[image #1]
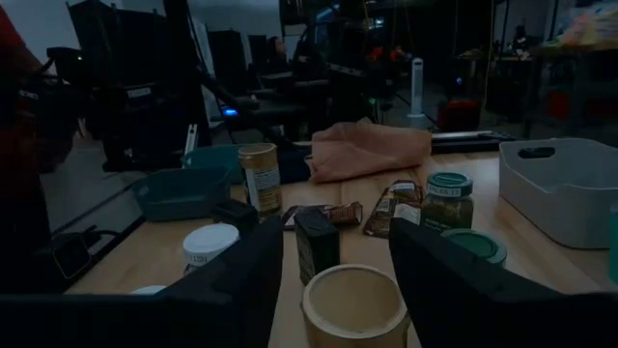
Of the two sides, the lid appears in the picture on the right.
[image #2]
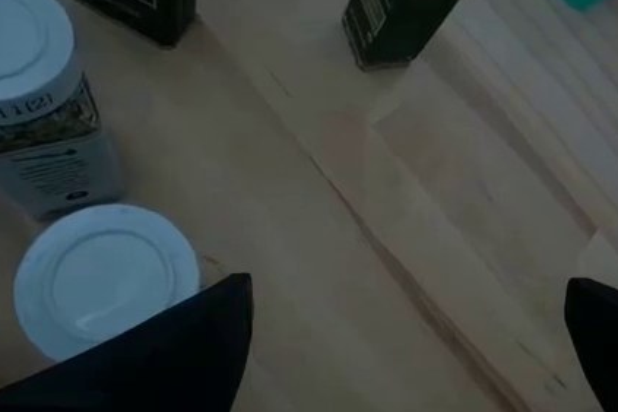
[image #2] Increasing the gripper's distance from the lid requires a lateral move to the right.
